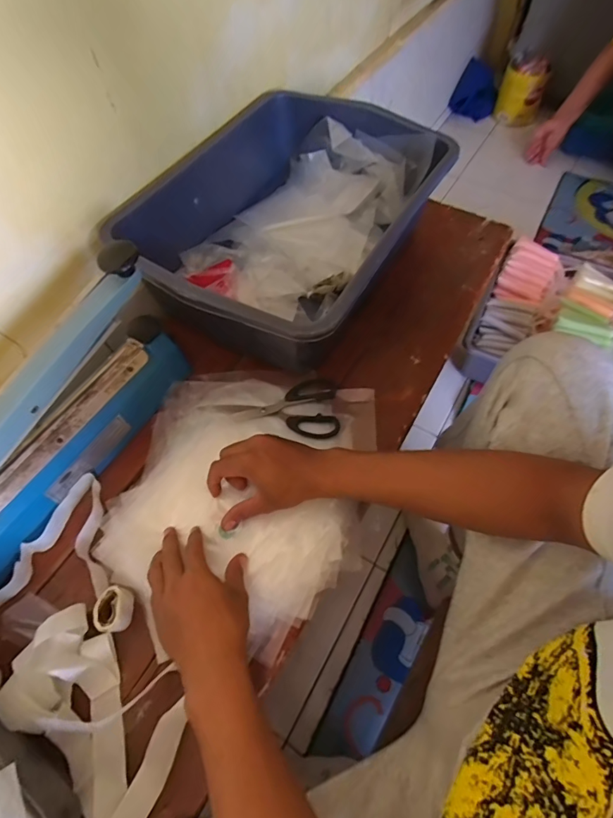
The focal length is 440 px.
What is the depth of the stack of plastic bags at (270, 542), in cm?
55.3
